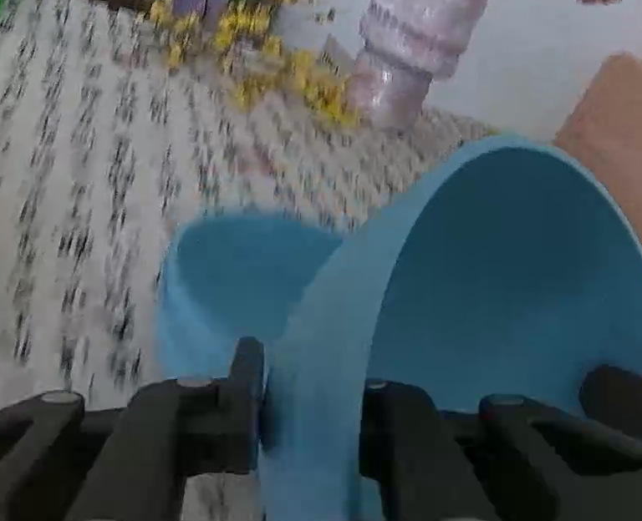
[INFO] the patterned tablecloth seen at (71,113) camera depth (cm): 49.5
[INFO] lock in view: N
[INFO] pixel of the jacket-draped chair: not in view
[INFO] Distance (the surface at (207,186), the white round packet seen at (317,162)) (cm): white round packet not found
[INFO] the surface at (355,9) depth from viewpoint (cm): 166.4
[INFO] the surface at (536,256) range from camera (cm): 19.7
